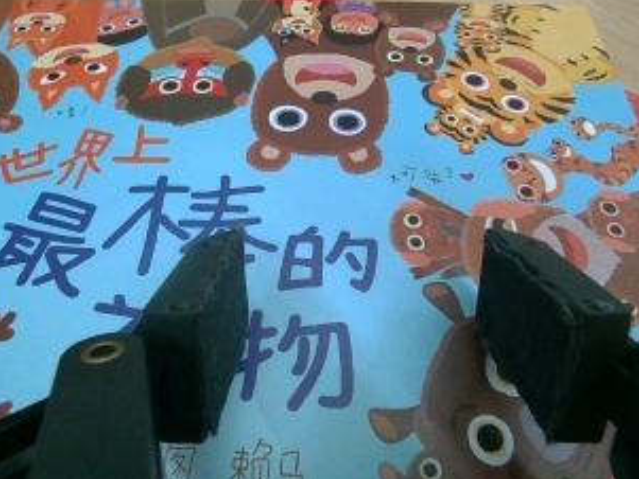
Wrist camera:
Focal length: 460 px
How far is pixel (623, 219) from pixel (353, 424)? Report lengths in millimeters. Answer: ~90 mm
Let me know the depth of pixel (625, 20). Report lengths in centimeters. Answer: ~20 cm
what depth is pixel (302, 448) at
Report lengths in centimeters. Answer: ~9 cm
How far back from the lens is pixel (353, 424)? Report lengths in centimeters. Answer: ~10 cm
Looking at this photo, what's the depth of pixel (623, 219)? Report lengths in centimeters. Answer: ~12 cm
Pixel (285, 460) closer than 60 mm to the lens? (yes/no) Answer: no
